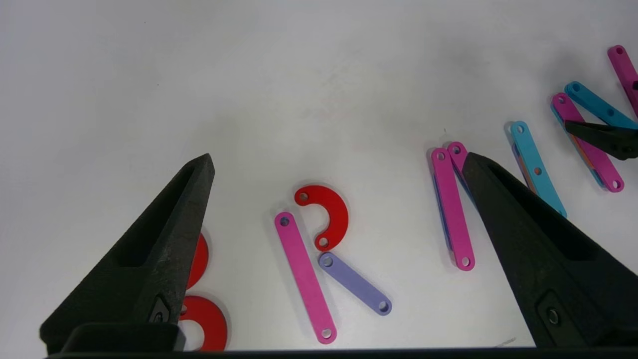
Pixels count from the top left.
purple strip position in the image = (355, 282)
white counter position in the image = (249, 75)
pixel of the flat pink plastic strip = (305, 276)
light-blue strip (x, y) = (536, 167)
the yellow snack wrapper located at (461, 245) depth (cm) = Yellow snack wrapper not visible.
